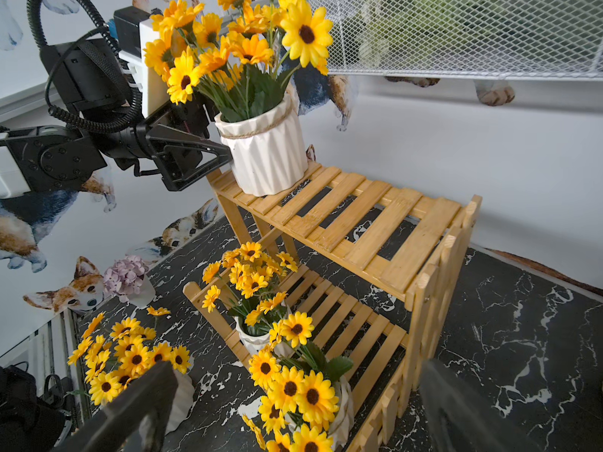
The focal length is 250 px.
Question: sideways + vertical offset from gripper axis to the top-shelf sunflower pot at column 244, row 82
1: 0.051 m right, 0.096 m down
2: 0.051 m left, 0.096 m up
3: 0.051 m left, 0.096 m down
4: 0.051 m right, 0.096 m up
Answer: 2

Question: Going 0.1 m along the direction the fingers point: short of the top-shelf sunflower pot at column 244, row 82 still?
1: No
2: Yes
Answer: 2

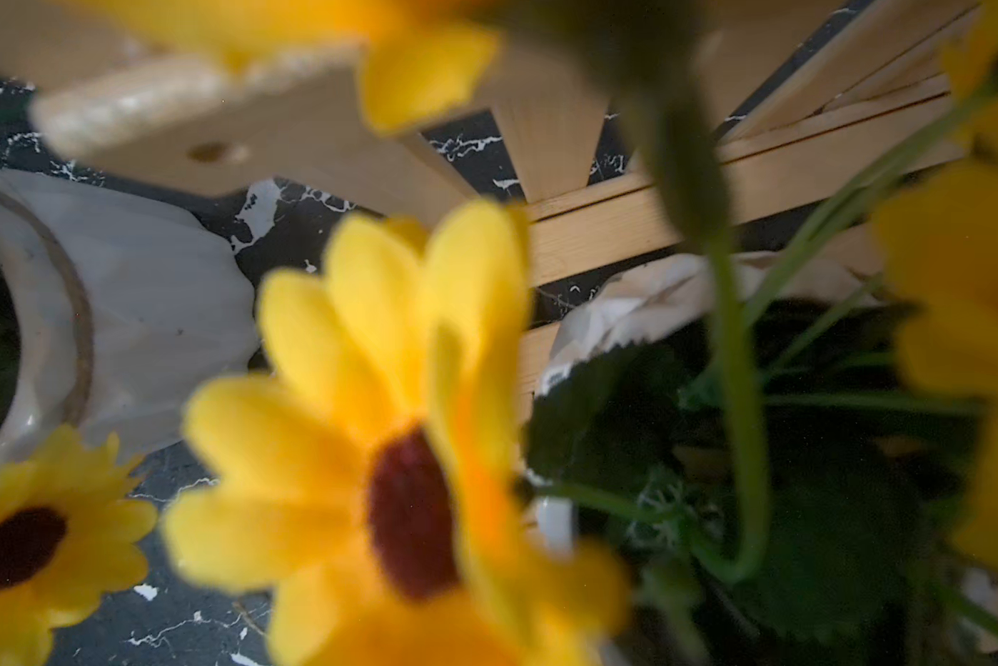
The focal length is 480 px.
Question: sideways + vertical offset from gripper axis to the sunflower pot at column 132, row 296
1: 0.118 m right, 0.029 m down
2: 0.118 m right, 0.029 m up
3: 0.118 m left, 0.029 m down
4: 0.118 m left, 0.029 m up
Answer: 4

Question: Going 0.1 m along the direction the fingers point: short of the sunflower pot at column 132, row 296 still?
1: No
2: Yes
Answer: 1

